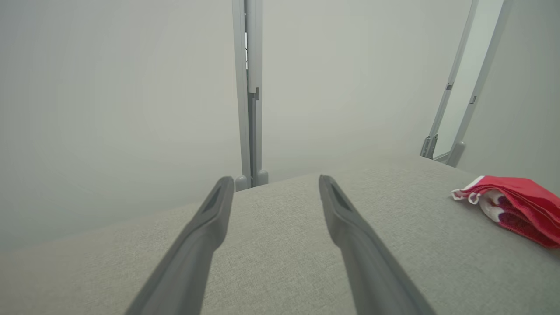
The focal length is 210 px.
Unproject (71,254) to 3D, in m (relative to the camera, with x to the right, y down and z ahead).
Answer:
(-0.251, 0.105, 0.246)

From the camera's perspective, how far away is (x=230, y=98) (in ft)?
1.834

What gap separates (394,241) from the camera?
261mm

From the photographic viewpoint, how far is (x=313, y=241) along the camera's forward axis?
0.261 m

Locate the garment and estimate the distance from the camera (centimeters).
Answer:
[516,205], 26.9 centimeters

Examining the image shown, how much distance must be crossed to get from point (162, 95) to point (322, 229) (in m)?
0.448

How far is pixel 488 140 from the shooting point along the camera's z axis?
0.896m

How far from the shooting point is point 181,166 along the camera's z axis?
565mm

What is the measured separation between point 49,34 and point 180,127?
0.275 m

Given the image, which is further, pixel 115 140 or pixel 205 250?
pixel 115 140

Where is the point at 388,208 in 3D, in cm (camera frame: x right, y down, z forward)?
(16.4, 6.3, 32.4)

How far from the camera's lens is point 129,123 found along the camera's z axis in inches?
18.39

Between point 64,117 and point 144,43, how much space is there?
215 mm

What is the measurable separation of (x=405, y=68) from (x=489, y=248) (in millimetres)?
788

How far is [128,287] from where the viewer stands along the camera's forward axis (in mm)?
205

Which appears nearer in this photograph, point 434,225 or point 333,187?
point 333,187

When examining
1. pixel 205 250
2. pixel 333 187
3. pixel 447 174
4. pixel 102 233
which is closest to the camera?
pixel 205 250

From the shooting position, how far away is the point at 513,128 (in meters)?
0.816
